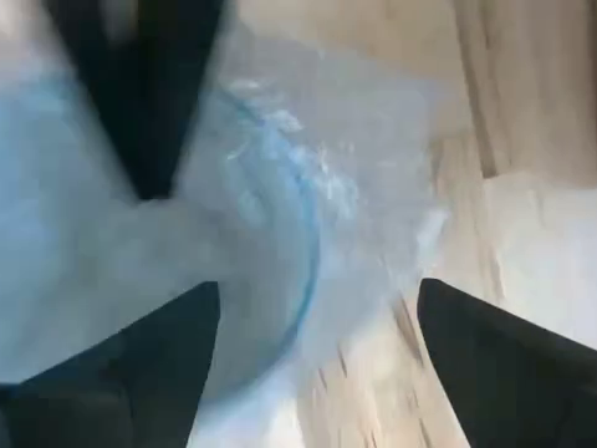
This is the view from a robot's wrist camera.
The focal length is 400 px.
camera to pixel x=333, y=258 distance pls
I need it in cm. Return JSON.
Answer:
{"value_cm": 22.6}
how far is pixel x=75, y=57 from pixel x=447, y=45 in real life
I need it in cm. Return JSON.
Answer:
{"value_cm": 21.1}
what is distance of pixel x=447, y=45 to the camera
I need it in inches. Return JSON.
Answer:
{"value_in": 9.4}
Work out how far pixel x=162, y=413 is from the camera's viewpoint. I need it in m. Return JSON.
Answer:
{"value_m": 0.068}
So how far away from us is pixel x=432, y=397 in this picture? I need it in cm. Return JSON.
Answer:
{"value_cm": 24.6}
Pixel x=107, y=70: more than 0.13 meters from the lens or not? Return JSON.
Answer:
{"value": false}
